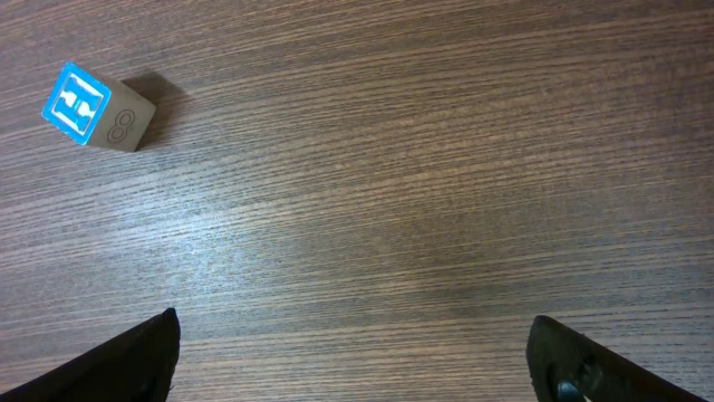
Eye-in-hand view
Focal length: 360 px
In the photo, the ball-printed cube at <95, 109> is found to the left of the gripper.
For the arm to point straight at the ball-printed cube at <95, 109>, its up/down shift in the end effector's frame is 1.5 inches up.
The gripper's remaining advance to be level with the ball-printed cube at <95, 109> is 4.0 inches.
